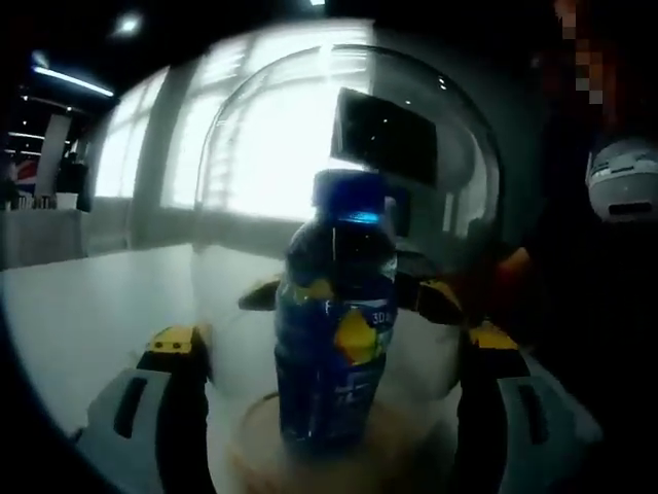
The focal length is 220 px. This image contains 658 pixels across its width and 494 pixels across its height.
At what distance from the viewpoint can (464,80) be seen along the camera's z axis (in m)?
1.08

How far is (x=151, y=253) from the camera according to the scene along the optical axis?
64.3 centimetres

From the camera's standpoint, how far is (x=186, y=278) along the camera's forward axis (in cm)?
49.9

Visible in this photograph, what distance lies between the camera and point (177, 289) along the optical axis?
412 millimetres

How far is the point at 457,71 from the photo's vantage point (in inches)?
42.58

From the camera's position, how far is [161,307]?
0.32 meters

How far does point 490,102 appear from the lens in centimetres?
108.2

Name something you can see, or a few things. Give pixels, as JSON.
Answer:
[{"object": "white table", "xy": [93, 297]}]

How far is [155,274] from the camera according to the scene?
0.46 metres
